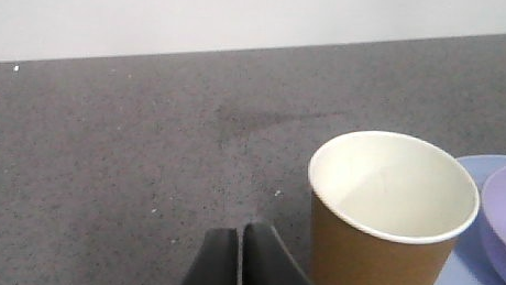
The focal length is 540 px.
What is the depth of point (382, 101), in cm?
59.0
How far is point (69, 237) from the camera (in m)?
0.414
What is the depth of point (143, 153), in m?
0.502
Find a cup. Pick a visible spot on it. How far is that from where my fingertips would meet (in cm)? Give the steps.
Where the fingertips would meet: at (238, 262), depth ≈ 12.0 cm
Cup: at (394, 200), depth ≈ 34.0 cm
Forward = object depth - fingertip depth = 34.0 - 12.0 = 22.0 cm
Right of the fingertips ≈ 9.8 cm
Down from the fingertips ≈ 1.6 cm
Distance = sqrt(forward^2 + right^2 + down^2) = sqrt(22.0^2 + 9.8^2 + 1.6^2) = 24.1 cm
